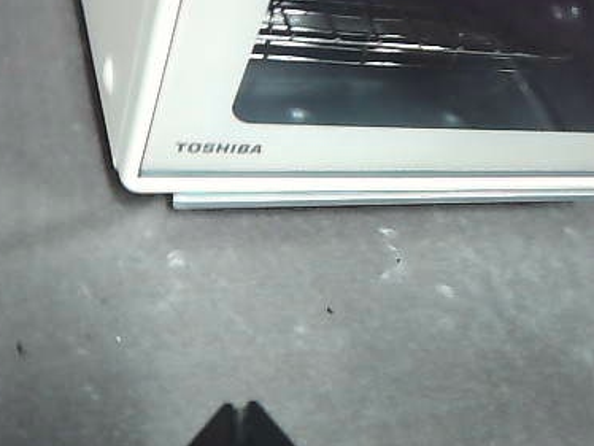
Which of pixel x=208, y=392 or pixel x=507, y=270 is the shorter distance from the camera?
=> pixel x=208, y=392
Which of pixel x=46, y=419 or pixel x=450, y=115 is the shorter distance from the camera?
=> pixel x=46, y=419
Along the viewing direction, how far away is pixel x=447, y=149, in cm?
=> about 37.7 cm
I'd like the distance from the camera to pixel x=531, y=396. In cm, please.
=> about 36.7 cm
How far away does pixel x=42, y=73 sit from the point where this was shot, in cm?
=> about 39.0 cm
